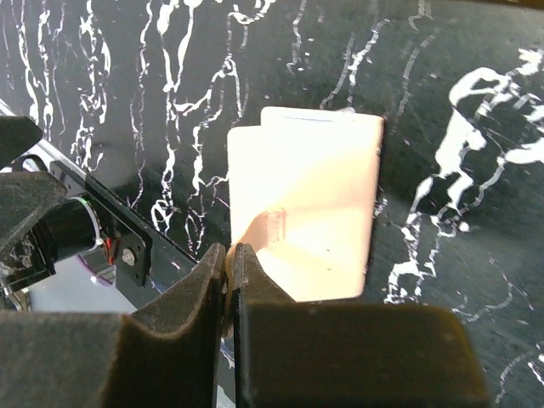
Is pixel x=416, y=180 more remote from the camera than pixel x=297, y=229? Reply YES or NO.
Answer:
YES
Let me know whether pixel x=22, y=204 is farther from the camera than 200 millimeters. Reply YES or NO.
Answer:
NO
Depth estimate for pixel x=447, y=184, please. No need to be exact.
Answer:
approximately 189 millimeters
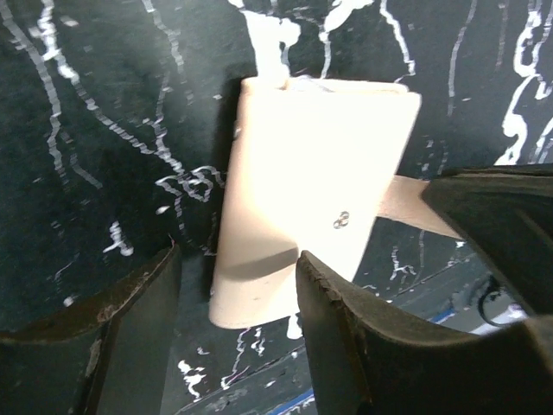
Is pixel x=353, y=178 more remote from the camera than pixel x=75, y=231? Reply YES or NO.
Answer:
YES
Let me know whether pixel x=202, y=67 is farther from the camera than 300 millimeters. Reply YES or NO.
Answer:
NO
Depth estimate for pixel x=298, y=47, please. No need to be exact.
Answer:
approximately 126 millimeters
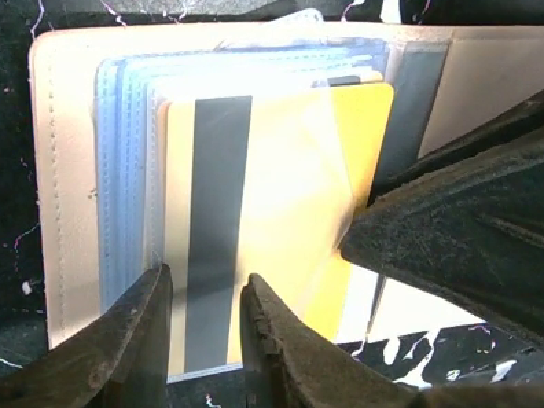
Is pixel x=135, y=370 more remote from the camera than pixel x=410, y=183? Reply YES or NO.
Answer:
NO
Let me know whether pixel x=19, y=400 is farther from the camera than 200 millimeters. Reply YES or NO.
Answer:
NO
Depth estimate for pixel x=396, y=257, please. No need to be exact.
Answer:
approximately 150 millimeters
